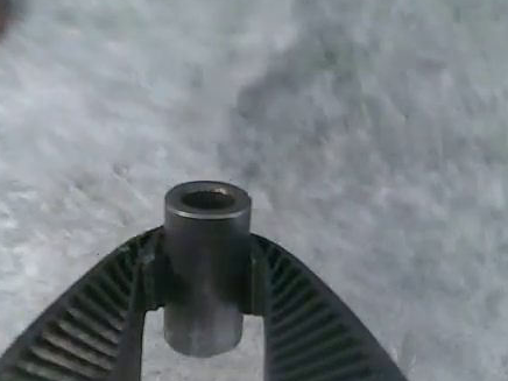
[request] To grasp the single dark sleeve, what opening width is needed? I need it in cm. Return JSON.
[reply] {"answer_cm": 1.7}
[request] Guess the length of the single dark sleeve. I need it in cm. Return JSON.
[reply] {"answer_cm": 3.9}
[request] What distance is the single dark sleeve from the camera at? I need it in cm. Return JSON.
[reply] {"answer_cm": 11.1}
